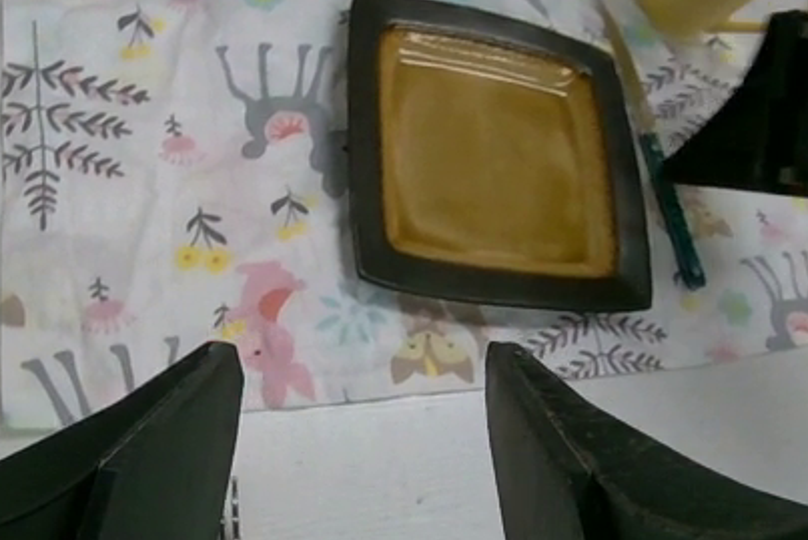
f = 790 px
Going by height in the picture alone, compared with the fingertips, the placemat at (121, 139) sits higher.
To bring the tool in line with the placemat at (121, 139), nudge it left.
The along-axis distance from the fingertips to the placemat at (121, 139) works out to 9 in.
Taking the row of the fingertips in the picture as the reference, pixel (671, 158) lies above it.
